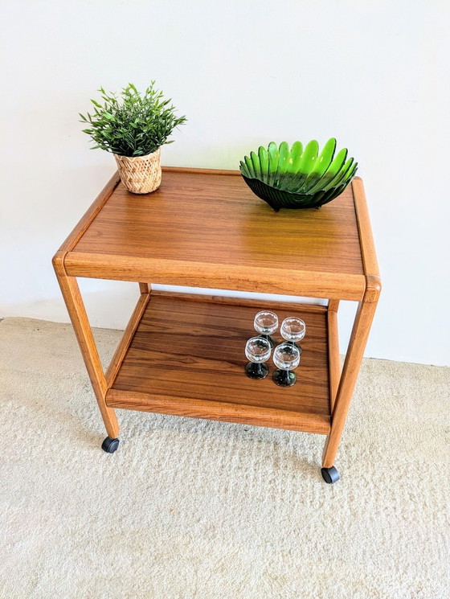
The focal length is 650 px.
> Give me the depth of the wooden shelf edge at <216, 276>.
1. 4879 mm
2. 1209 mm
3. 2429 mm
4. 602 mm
2. 1209 mm
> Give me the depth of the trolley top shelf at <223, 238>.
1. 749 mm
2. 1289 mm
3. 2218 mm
2. 1289 mm
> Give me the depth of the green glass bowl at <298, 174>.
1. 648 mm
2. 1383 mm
2. 1383 mm
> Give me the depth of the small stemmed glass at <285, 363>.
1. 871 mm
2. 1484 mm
2. 1484 mm
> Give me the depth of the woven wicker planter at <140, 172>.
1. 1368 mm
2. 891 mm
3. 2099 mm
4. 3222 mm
1. 1368 mm
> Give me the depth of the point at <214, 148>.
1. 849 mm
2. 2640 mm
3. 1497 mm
3. 1497 mm
